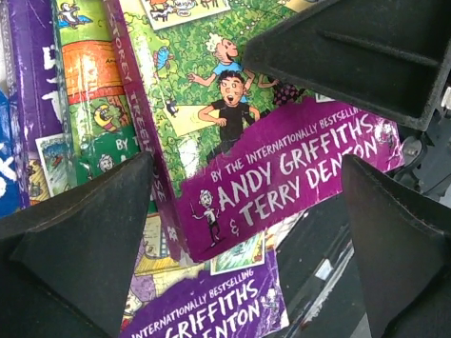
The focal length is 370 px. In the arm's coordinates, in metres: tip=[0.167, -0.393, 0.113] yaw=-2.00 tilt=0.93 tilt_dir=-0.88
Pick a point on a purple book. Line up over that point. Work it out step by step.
Purple book: pixel (25, 10)
Going straight down, the gripper lands at: (235, 158)
Error right in the picture ≈ -0.076 m
Error up in the picture ≈ 0.063 m
Picture right, in the arm's axes = (cos(yaw), sin(yaw)) = (cos(-2.00), sin(-2.00)) = (-0.416, -0.909)
Picture up, in the arm's axes = (-sin(yaw), cos(yaw)) = (0.909, -0.416)
Move = error right × picture right + error up × picture up = -0.076 × (-0.416, -0.909) + 0.063 × (0.909, -0.416) = (0.089, 0.043) m
New position = tip + move = (0.167, -0.393) + (0.089, 0.043) = (0.256, -0.350) m
Length of the move = √(0.089² + 0.043²) = 0.099 m
Lined up to begin with (within 0.02 m)? 0.099 ≥ 0.02, so no
